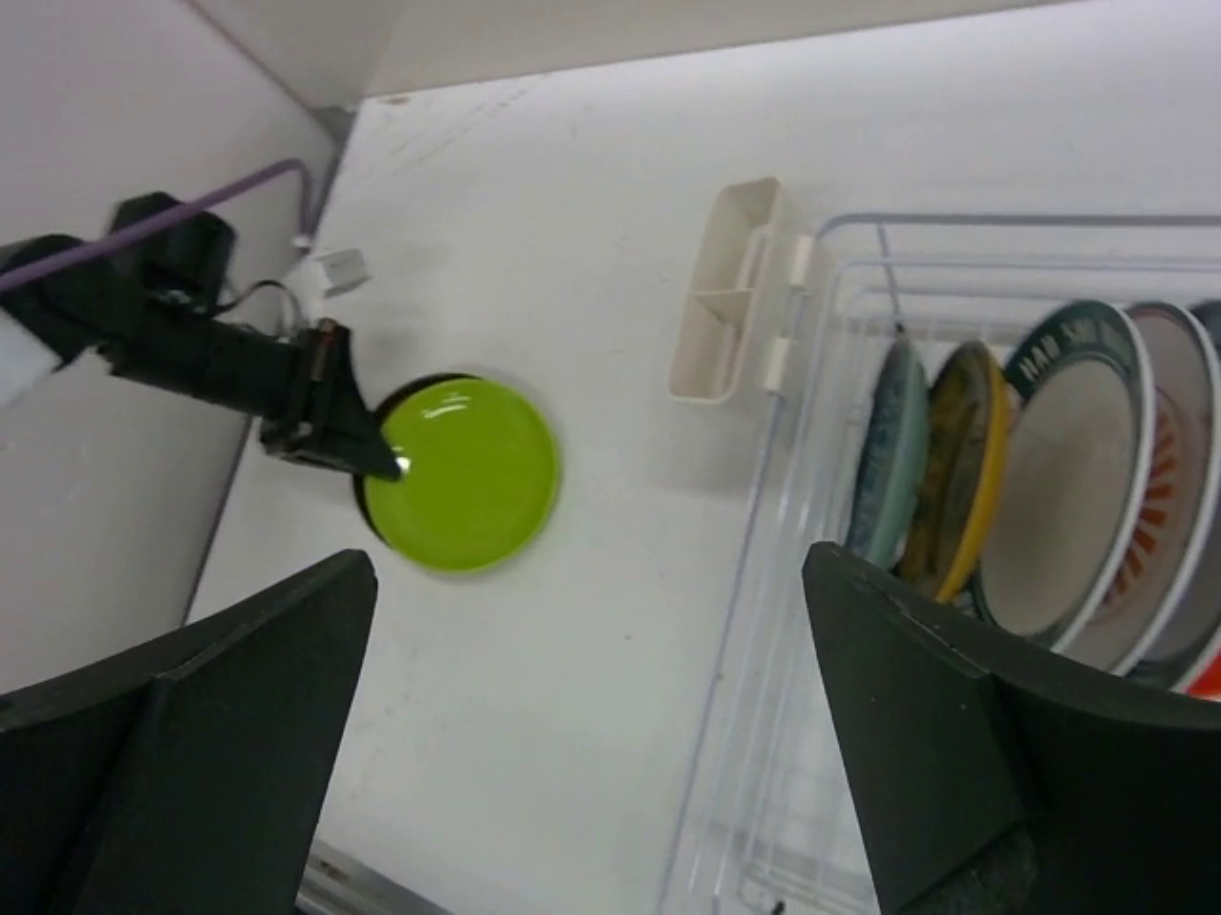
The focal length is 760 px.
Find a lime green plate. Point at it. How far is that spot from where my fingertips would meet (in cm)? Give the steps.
Where the fingertips would meet: at (587, 560), depth ≈ 14.9 cm
Lime green plate: at (472, 500), depth ≈ 58.0 cm
Forward = object depth − fingertip depth = 58.0 − 14.9 = 43.1 cm
Right of the fingertips ≈ -10.4 cm
Down from the fingertips ≈ 0.9 cm
Total distance = √(forward² + right² + down²) = √(43.1² + (-10.4)² + 0.9²) = 44.3 cm
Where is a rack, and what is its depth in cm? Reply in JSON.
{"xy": [765, 837], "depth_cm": 44.4}
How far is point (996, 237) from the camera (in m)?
0.475
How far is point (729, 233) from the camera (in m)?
0.425
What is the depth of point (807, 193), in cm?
54.6
